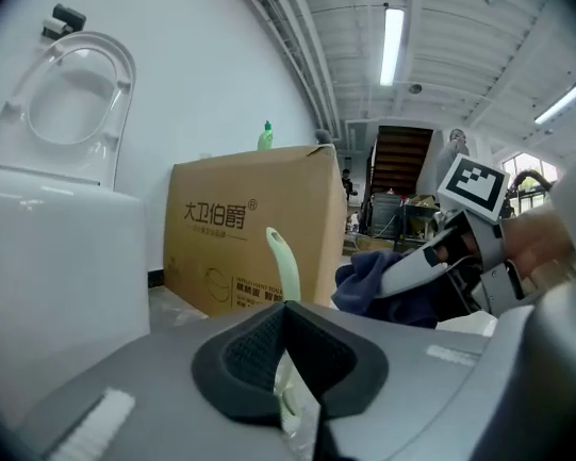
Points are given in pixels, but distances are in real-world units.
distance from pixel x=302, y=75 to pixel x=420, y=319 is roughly 263.6 centimeters
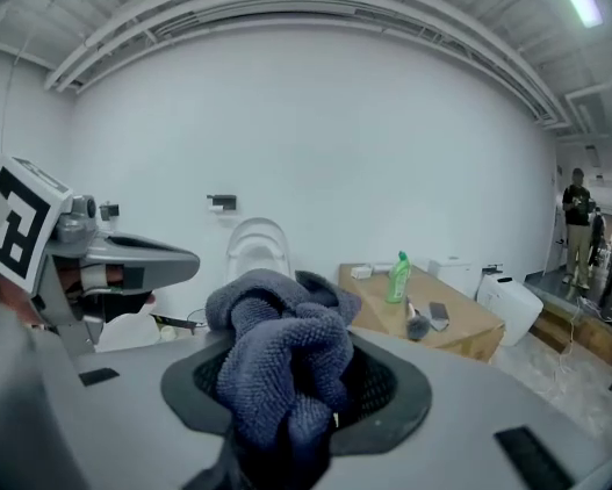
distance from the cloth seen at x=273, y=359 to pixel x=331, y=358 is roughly 2.8 centimeters
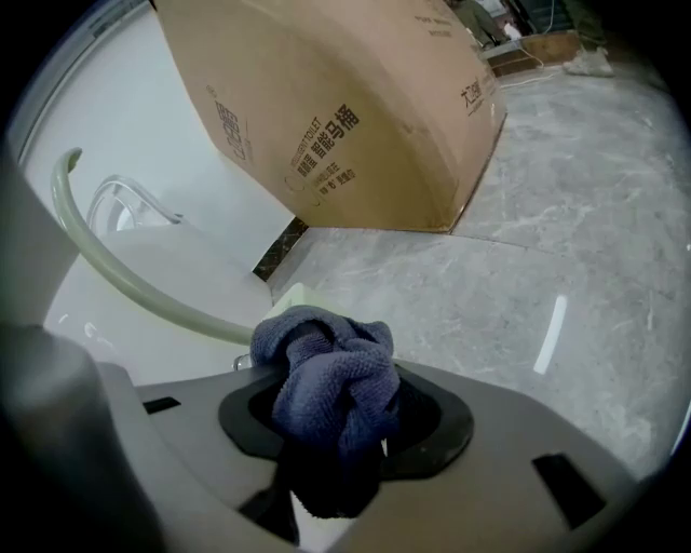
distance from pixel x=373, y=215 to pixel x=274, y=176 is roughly 35.6 centimeters
